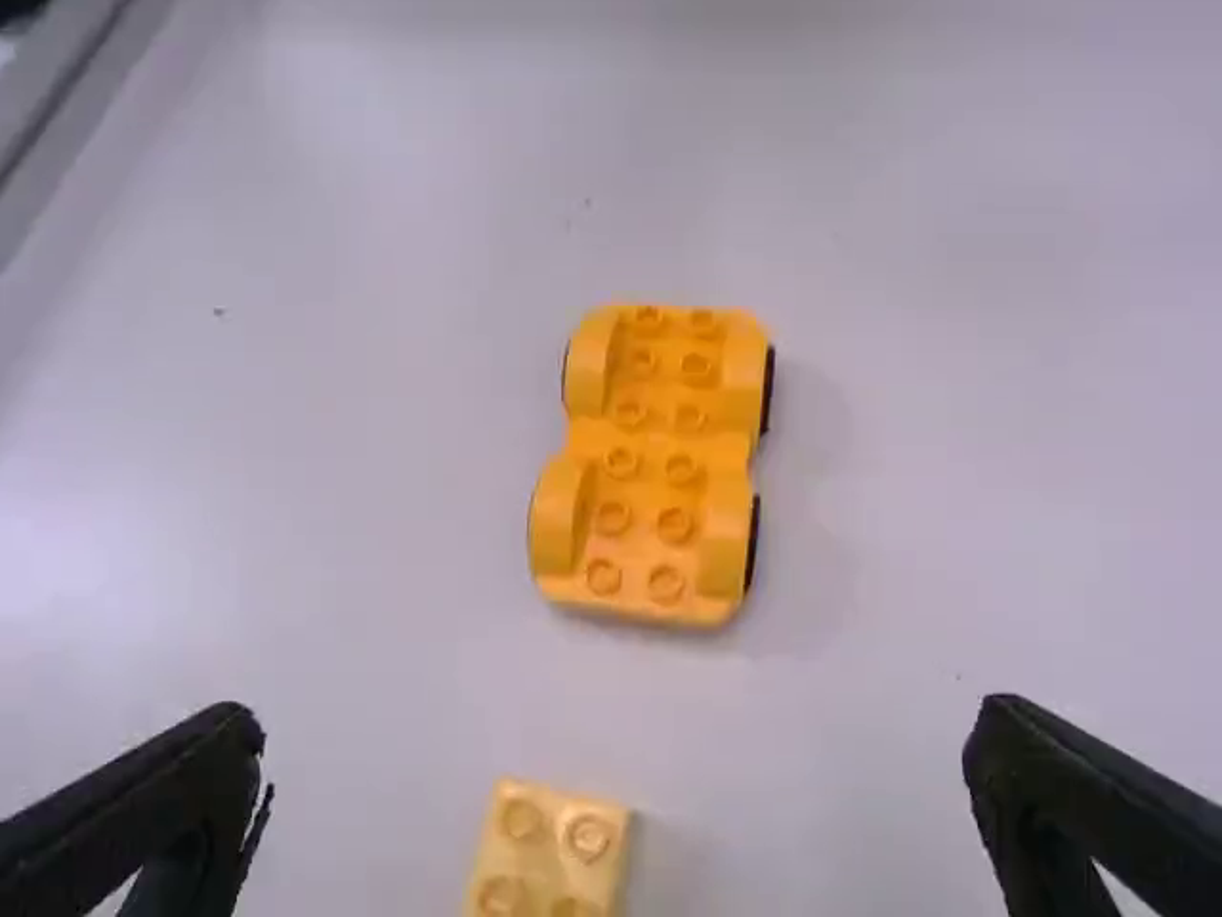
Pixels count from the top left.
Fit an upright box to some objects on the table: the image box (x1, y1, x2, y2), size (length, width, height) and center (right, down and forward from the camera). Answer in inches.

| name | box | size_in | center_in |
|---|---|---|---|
| yellow toy car base | [529, 306, 773, 627] | [3.7, 2.3, 1.3] | [0.5, 0.0, 8.4] |

